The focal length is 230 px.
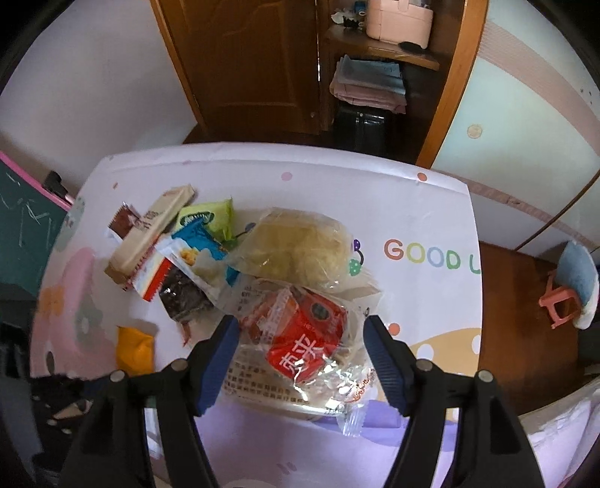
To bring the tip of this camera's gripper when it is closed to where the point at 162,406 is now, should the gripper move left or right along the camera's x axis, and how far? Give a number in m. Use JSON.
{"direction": "left", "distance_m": 0.043}

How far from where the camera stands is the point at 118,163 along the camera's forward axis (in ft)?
0.968

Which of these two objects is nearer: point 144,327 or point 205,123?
point 144,327

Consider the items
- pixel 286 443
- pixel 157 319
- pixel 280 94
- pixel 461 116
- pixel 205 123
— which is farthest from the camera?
pixel 205 123

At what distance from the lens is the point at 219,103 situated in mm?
1111

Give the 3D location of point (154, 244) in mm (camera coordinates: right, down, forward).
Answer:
(-135, -13, 181)

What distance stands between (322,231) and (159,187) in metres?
0.232

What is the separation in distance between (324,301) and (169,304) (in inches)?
5.41

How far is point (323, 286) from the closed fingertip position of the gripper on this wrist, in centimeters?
3.8

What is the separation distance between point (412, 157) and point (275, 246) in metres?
0.653

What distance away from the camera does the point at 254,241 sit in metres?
0.171

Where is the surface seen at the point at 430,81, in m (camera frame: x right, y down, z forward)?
(0.349, -0.477, 0.403)

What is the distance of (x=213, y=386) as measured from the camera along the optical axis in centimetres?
7.4

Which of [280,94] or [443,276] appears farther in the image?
[280,94]

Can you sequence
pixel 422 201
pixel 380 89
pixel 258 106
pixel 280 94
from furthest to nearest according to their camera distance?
pixel 258 106
pixel 280 94
pixel 380 89
pixel 422 201

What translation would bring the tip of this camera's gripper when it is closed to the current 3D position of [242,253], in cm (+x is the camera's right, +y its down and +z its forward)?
(-4.7, -4.1, 4.8)

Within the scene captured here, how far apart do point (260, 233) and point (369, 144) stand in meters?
0.849

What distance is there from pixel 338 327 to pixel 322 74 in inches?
47.18

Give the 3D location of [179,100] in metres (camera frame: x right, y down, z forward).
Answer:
(-0.744, -0.967, 1.008)

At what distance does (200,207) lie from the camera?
0.684 feet

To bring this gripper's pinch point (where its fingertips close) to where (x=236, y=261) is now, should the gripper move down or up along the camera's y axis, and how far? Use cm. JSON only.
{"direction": "up", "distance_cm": 3.4}

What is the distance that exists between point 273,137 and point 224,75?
498 millimetres

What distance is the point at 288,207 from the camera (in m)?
0.220

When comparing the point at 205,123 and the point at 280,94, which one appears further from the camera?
the point at 205,123

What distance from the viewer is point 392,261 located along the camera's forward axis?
7.54 inches

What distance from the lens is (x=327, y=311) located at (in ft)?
0.372

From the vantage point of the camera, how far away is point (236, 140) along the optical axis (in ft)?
4.040
